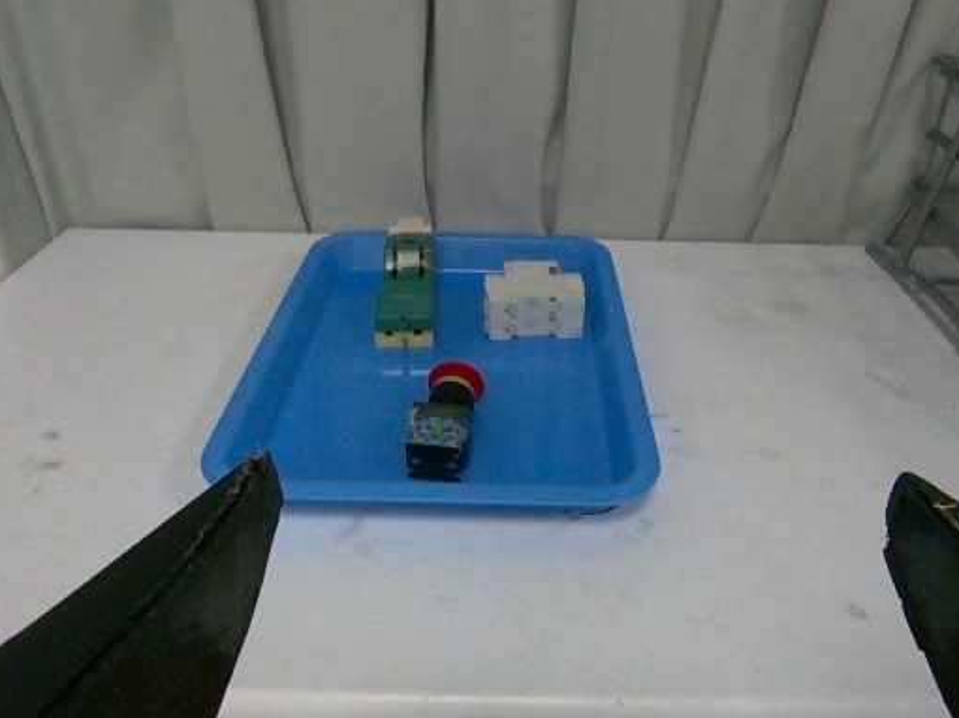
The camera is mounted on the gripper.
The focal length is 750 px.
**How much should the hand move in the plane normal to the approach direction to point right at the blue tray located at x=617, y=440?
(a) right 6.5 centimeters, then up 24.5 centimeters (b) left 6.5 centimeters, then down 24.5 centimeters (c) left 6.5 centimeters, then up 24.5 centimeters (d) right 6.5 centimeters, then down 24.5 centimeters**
d

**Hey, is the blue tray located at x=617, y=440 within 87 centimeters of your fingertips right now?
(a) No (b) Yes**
b

